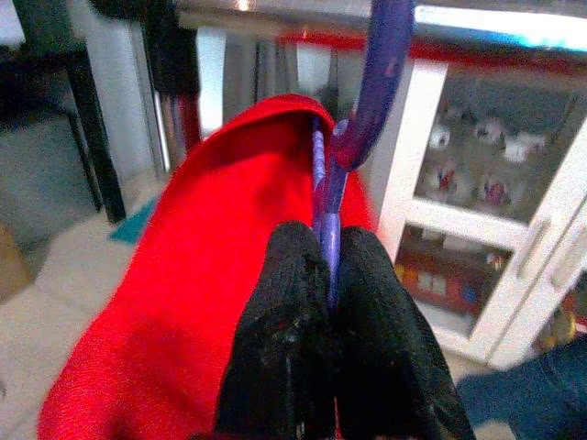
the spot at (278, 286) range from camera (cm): 6.7
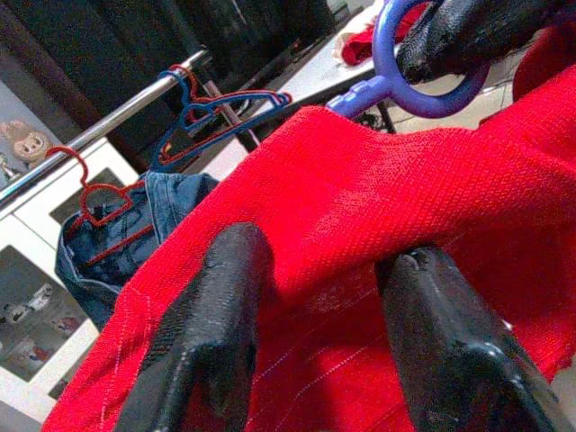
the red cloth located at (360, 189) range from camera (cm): 9.1
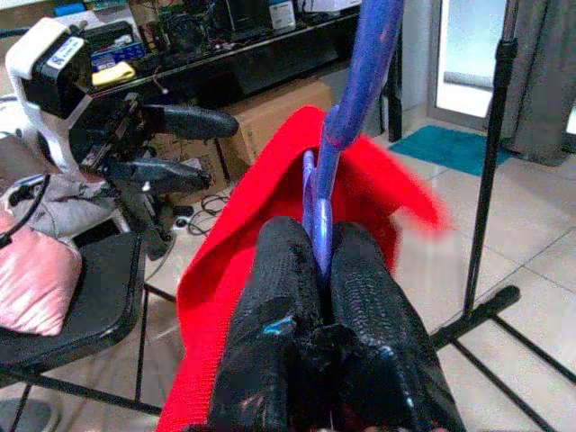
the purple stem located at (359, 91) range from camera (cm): 6.1
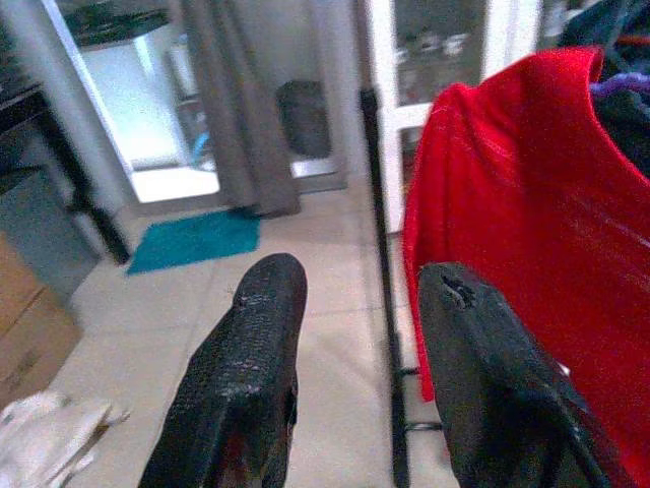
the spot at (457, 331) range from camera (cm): 7.3
